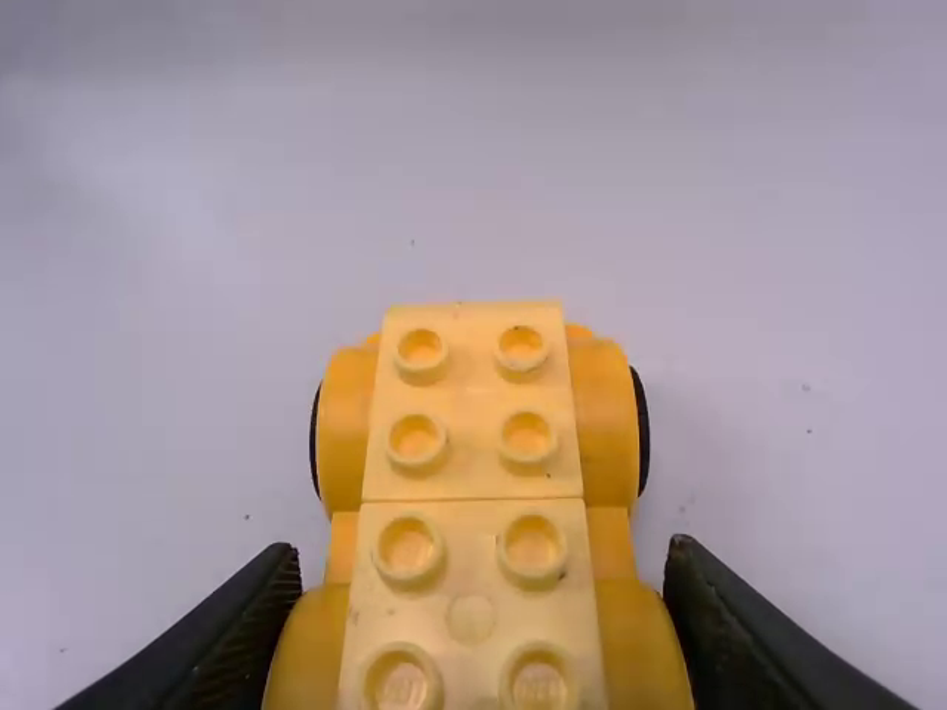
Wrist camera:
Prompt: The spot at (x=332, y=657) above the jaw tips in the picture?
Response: no

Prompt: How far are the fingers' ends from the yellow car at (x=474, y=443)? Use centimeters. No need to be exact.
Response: roughly 3cm

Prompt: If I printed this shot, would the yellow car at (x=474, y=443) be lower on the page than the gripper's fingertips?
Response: no

